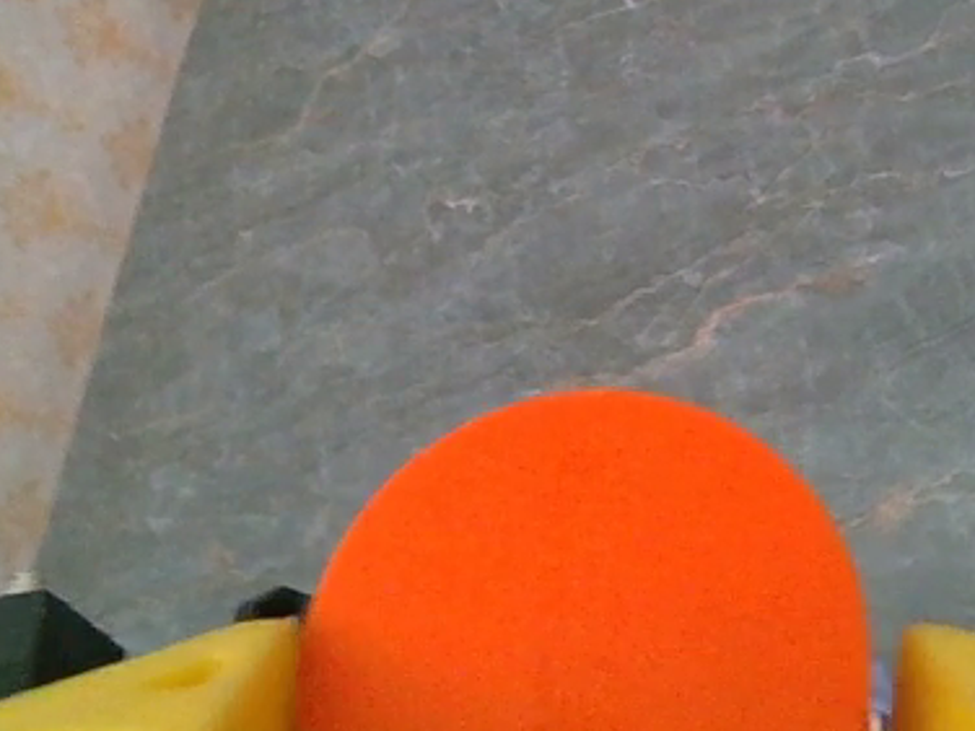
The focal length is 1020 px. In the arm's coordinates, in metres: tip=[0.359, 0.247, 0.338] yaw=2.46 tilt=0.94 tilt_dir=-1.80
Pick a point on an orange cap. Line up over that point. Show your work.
Orange cap: at (582, 677)
Going straight down, the gripper lands at: (605, 675)
Offset right in the image ≈ 0.004 m
Offset up in the image ≈ 0.000 m
Image right, in the arm's axes = (cos(yaw), sin(yaw)) = (cos(2.46), sin(2.46)) = (-0.777, 0.630)
Image up, in the arm's axes = (-sin(yaw), cos(yaw)) = (-0.630, -0.777)
Move = offset right × image right + offset up × image up = 0.004 × (-0.777, 0.630) + 0.000 × (-0.630, -0.777) = (-0.003, 0.003) m
New position = tip + move = (0.359, 0.247) + (-0.003, 0.003) = (0.356, 0.250) m
Distance to move = √((-0.003)² + 0.003²) = 0.004 m
Lined up before moving (within 0.02 m)? 0.004 < 0.02, so yes
